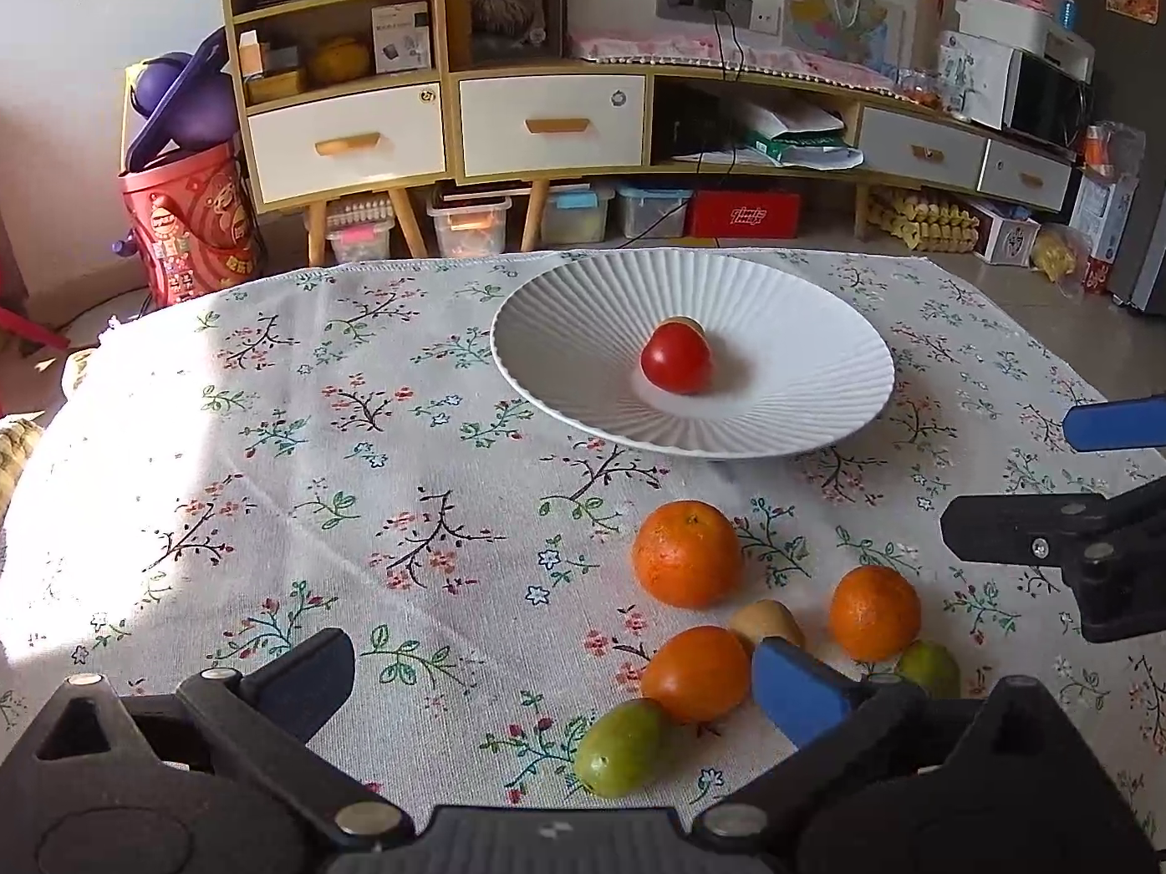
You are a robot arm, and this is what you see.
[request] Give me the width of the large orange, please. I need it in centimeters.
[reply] About 4.2 centimeters.
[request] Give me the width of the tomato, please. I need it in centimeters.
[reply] About 3.8 centimeters.
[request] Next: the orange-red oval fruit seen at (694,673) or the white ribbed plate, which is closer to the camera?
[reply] The orange-red oval fruit is closer.
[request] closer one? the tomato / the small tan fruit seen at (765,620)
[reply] The small tan fruit is nearer.
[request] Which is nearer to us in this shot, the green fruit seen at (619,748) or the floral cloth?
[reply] The nearer one is the green fruit.
